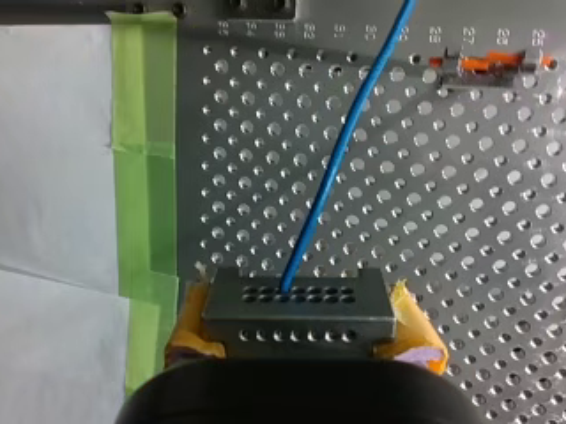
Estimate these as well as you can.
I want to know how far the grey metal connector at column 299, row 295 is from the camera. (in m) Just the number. 0.119
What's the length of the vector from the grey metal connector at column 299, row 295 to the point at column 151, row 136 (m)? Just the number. 0.305
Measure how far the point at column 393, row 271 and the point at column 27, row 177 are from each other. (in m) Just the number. 0.298
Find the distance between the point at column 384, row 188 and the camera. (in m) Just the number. 0.361
